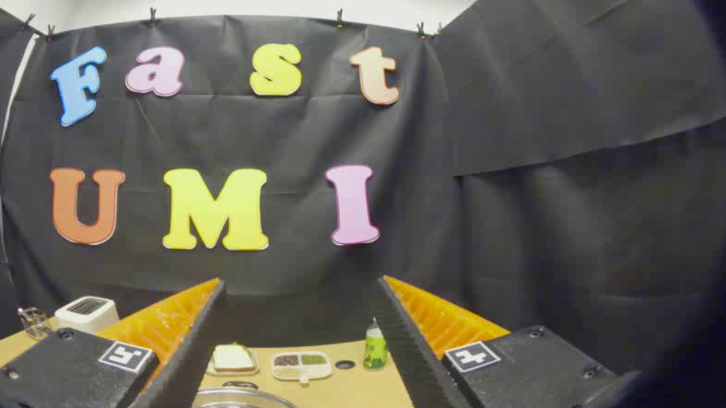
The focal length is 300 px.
Quick one: depth of the bottle at pixel (375, 347)? In centimeters, please. Return JSON.
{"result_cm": 67.8}
how far is it the point at (139, 270) to the point at (152, 238)
In centimeters, please. Return JSON.
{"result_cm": 14.5}
How much distance separates the camera from the divided dish at pixel (299, 364)? In centimeters, please. Return JSON.
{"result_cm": 70.8}
Depth of the point at (474, 172) from the viewer? In centimeters, please. Return JSON.
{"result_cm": 103.9}
Estimate depth: the point at (152, 238). In centimeters, please. Return JSON.
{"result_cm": 81.3}
I wonder if the point at (371, 278) is further away from the camera than the point at (520, 280). Return JSON.
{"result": true}
what is distance of the point at (151, 266) to the camera
In centimeters, please. Return JSON.
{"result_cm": 80.3}
What's the depth to the point at (119, 158)? In centimeters, please. Return JSON.
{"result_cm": 75.6}
